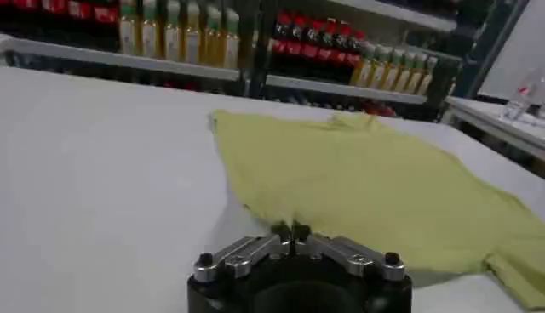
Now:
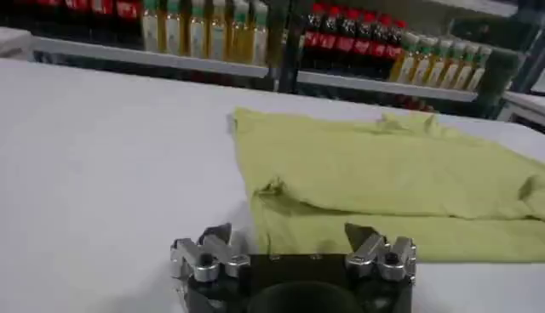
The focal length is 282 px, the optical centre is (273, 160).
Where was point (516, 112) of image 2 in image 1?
[456, 115]
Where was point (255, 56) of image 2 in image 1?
[227, 61]
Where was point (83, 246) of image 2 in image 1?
[100, 212]
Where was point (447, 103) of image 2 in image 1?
[401, 105]
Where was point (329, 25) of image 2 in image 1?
[295, 33]
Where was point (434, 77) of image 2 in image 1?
[389, 82]
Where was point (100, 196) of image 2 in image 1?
[106, 180]
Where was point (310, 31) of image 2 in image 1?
[278, 39]
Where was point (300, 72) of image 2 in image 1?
[269, 76]
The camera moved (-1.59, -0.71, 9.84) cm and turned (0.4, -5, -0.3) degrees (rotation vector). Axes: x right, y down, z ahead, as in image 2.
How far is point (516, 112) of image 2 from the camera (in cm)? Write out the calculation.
Match in image 1: (456, 115)
Lens distortion: small
With the camera's turn undone = (456, 115) rotated by (-0.4, 5, 0.3) degrees = (493, 115)
Disparity in x = 493 - 516 = -23 px
Pixels from centre = 493 - 273 = 220 px
Depth = (focal length × move right - pixels from centre × move ahead) / disparity = (282 × (-1.59) - 220 × 9.84) / (-23) = (-448.38 - 2164.8) / (-23) = -2613.18 / (-23) = 113.6 cm
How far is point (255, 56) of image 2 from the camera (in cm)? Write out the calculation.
Match in image 1: (227, 61)
Lens distortion: small
With the camera's turn undone = (227, 61) rotated by (-0.4, 5, 0.3) degrees = (253, 64)
Disparity in y = 64 - 56 = 8 px, too small to triangulate
Depth by eye ≈ 102.0 cm
